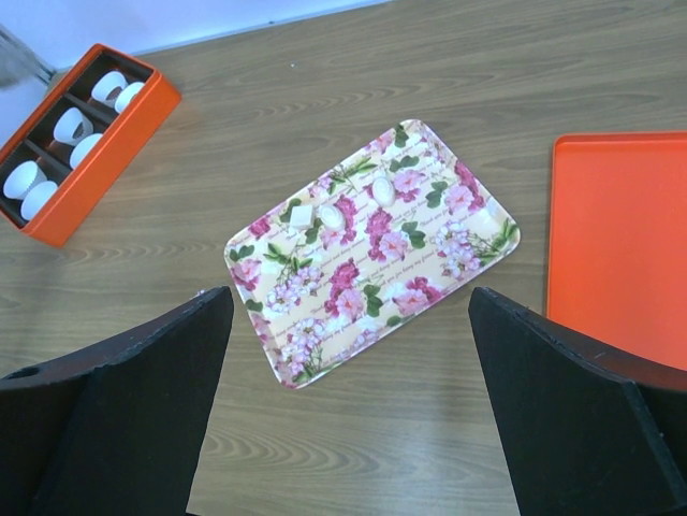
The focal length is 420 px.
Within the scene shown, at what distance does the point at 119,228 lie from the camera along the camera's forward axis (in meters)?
0.624

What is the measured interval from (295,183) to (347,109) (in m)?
0.126

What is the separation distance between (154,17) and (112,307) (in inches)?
20.51

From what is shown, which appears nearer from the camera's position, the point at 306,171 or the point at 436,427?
the point at 436,427

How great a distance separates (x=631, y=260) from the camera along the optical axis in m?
0.392

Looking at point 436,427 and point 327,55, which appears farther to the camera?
point 327,55

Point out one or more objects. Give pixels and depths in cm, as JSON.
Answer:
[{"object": "flat orange lid", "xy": [612, 238], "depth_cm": 40.4}, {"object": "pink-flowered tray", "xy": [354, 290], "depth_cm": 46.5}]

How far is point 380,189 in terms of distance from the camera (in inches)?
19.37

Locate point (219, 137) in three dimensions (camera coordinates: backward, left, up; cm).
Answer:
(-62.9, 19.4, 18.7)

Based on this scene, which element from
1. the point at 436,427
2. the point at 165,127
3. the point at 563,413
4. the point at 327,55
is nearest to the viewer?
the point at 563,413

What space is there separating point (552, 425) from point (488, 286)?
34.6 centimetres

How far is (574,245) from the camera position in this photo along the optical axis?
0.412m

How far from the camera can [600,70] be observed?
1.562ft

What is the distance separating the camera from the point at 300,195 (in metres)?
0.526

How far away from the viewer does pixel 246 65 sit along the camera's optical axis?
2.206 ft

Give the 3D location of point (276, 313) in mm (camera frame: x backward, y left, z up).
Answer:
(-487, 83, -60)

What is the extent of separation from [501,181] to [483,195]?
32 millimetres

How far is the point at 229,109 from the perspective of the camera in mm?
645
